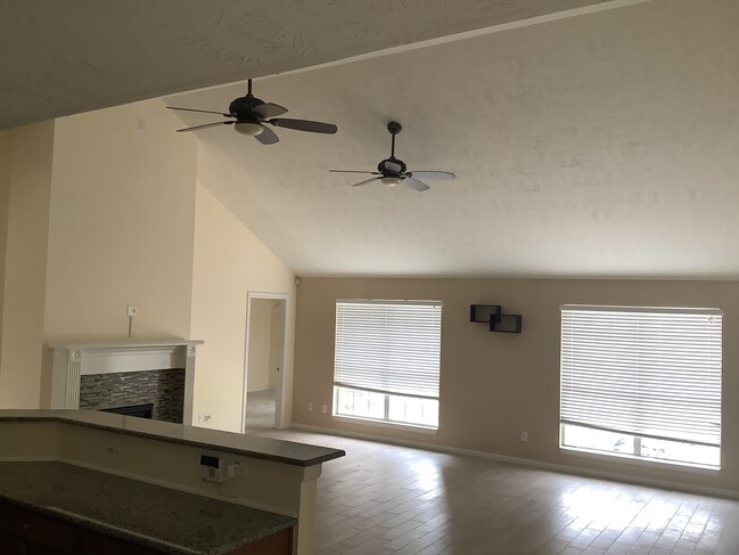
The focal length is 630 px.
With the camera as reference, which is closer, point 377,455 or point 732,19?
point 732,19

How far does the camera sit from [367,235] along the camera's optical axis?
26.6 feet

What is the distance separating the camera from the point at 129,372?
21.5 ft

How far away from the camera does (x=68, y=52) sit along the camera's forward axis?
2224 mm

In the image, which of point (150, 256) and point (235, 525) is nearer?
point (235, 525)

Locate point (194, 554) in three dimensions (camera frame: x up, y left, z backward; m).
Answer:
(-0.90, 0.57, -2.06)

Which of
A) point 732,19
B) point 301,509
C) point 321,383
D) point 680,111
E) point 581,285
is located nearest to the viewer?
point 301,509

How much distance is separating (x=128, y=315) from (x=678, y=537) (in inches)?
218

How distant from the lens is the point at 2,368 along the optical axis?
6.02m

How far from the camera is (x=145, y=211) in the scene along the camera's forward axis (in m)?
6.77

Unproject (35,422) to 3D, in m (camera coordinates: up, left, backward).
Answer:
(-0.74, 1.71, -3.24)

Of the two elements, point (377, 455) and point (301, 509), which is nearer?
point (301, 509)

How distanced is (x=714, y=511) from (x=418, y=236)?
421 centimetres

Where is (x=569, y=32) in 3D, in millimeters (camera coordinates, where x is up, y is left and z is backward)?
(1740, -1424, -4486)

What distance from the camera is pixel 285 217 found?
8.39m

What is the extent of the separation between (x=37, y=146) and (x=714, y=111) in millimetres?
5902

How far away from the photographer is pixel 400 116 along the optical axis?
231 inches

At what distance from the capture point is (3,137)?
6.21 m

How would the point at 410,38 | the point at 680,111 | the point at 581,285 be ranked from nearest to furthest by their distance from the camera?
the point at 410,38
the point at 680,111
the point at 581,285

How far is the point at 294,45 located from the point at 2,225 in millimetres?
5261

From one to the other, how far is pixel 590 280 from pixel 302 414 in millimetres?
4796

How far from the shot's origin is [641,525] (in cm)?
553

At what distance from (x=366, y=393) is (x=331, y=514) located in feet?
12.3
